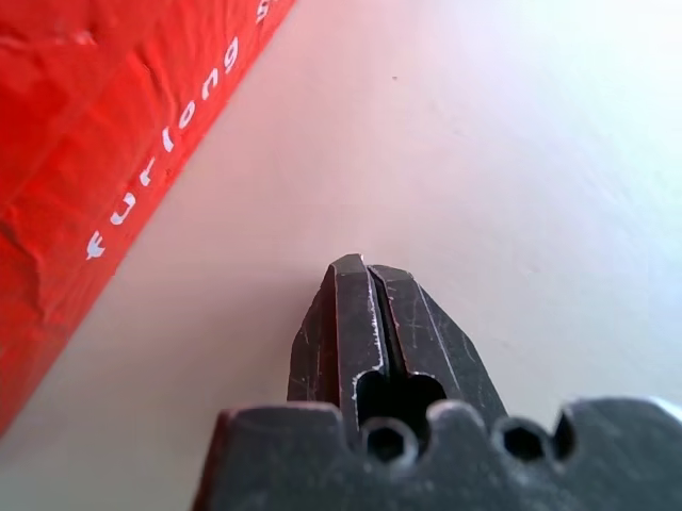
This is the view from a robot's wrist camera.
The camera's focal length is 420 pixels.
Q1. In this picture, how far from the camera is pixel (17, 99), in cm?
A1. Approximately 6.5 cm

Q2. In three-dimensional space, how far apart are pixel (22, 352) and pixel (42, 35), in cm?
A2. Approximately 6.0 cm

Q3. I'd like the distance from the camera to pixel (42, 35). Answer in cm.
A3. Approximately 6.4 cm

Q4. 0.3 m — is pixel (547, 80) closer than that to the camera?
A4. Yep

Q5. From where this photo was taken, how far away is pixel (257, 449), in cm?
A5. Approximately 4.8 cm

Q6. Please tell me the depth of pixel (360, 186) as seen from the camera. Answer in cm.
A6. Approximately 12.2 cm

